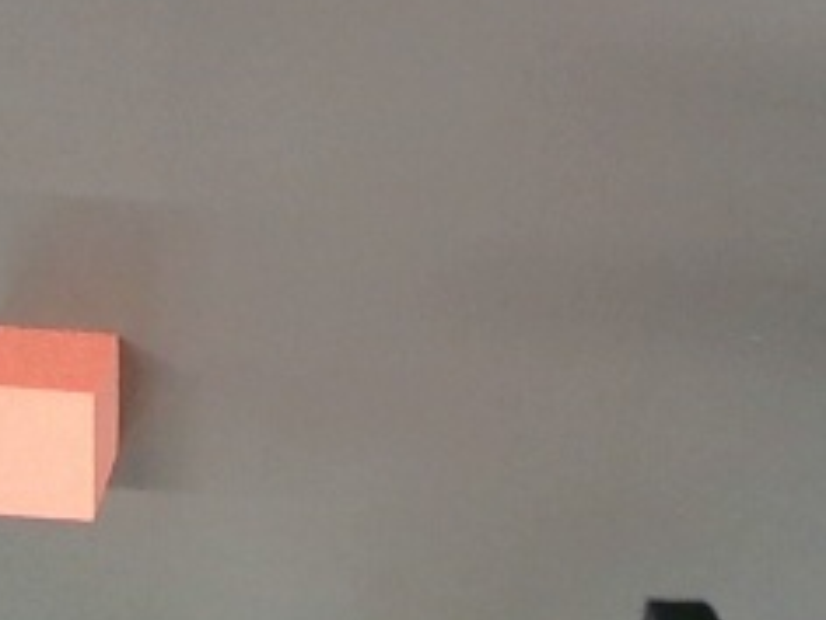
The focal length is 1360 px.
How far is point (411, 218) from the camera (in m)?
0.61
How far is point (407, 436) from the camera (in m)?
0.65
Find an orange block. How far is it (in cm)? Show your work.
Location: (36, 425)
Edges: (36, 327), (36, 520)
Size in pixels = 520 - 327 = 193 px
True size: about 8.6 cm
Depth = focal length * true size / size in pixels = 1360 * 8.6 / 193 = 60.6 cm
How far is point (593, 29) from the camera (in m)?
0.58
